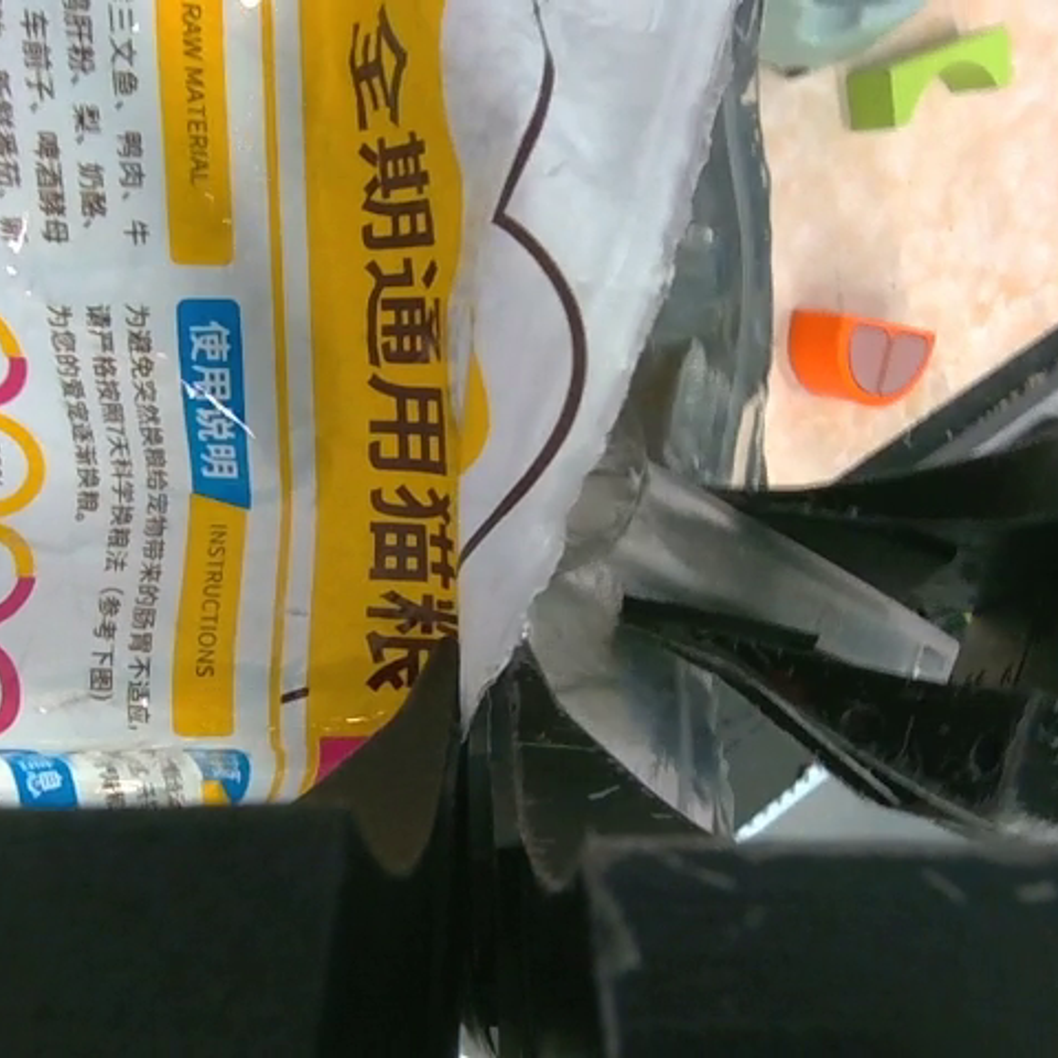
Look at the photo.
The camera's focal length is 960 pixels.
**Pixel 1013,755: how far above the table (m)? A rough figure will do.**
around 0.26 m

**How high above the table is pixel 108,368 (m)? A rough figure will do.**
around 0.16 m

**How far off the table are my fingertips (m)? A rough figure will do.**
around 0.22 m

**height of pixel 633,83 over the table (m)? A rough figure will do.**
around 0.23 m

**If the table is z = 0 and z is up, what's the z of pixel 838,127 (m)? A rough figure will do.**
around 0.00 m

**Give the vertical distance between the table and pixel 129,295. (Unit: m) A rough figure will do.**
around 0.16 m

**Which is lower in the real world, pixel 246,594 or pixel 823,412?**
pixel 823,412

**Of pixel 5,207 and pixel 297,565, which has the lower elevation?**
pixel 5,207

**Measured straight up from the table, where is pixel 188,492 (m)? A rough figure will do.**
around 0.17 m

